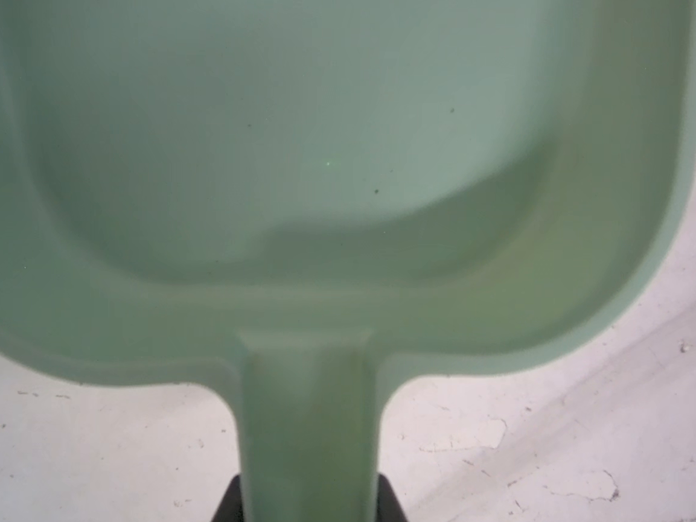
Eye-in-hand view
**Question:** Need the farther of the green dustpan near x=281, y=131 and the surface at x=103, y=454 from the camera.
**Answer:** the surface at x=103, y=454

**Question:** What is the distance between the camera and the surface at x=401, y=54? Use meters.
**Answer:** It's 0.094 meters away.

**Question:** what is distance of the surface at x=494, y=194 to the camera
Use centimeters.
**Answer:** Its depth is about 10.2 centimeters.

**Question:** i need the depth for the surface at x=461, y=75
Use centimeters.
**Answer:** 9.6 centimeters, roughly.

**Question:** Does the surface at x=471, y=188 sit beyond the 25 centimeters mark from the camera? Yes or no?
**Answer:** no

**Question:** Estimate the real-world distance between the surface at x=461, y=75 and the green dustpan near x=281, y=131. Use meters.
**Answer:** About 0.043 meters.

